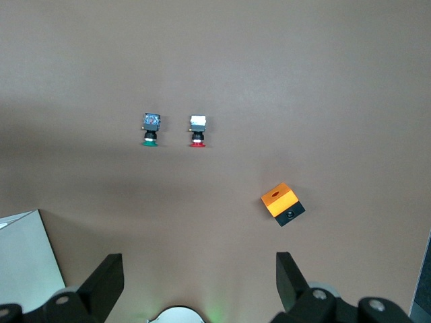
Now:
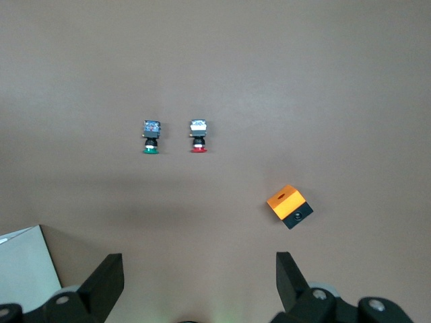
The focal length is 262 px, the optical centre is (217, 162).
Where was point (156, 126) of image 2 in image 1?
[156, 119]
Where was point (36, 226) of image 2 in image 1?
[35, 211]
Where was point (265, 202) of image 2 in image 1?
[259, 199]
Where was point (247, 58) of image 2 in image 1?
[250, 55]
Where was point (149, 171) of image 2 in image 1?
[147, 162]
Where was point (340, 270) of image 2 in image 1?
[327, 265]
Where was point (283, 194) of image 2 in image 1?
[278, 192]
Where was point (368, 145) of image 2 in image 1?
[363, 148]
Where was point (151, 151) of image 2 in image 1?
[150, 143]
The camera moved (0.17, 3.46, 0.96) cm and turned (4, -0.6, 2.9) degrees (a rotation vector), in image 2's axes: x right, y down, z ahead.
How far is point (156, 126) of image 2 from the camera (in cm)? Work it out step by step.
Match in image 1: (156, 119)
Lens distortion: small
With the camera's turn undone = (156, 119) rotated by (-4, 0.6, -2.9) degrees = (158, 141)
Shift in y = 141 − 126 = 15 px
Pixels from centre = 141 − 162 = -21 px
Depth = (focal length × move down − pixels from centre × move ahead) ÷ shift = (262 × 3.46 − (-21) × 0.96) ÷ 15 = (906.52 − (-20.16)) ÷ 15 = 926.68 ÷ 15 = 61.8 cm
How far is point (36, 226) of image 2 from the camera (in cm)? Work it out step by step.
Match in image 1: (35, 211)
Lens distortion: small
With the camera's turn undone = (35, 211) rotated by (-4, 0.6, -2.9) degrees = (39, 239)
Shift in y = 239 − 226 = 13 px
Pixels from centre = 239 − 162 = 77 px
Depth = (focal length × move down − pixels from centre × move ahead) ÷ shift = (262 × 3.46 − 77 × 0.96) ÷ 13 = (906.52 − 73.92) ÷ 13 = 832.6 ÷ 13 = 64.0 cm
